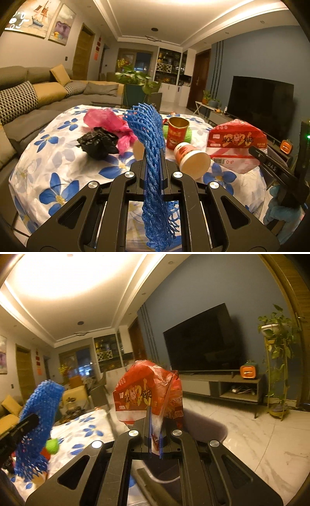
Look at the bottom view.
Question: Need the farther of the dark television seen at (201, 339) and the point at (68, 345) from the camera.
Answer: the point at (68, 345)

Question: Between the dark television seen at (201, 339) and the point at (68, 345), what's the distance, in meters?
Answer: 5.204 m

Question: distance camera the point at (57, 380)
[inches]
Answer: 154.2 in

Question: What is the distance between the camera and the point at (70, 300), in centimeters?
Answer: 175.6 cm

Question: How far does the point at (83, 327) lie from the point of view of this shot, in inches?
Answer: 138.6 in

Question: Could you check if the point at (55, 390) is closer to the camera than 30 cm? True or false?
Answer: true

